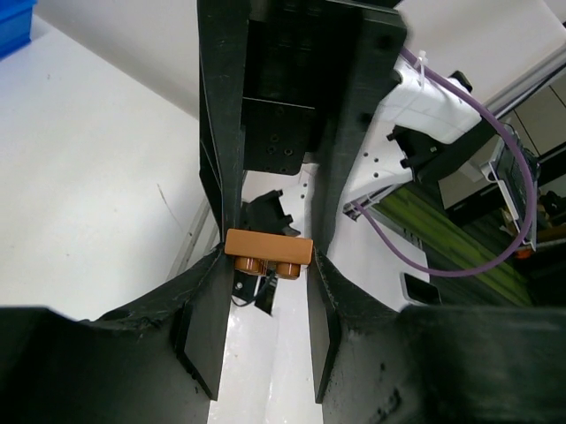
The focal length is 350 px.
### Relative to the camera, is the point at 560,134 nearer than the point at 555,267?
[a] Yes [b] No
a

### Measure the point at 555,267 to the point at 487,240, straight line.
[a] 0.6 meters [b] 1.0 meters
a

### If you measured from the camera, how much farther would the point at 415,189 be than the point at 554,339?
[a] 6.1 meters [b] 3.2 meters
b

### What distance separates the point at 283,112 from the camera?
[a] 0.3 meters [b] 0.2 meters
b

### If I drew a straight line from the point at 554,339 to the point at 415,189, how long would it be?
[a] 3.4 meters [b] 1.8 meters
a

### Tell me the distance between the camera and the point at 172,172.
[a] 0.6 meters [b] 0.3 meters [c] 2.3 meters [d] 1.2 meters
a

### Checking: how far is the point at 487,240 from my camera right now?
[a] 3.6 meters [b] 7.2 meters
a

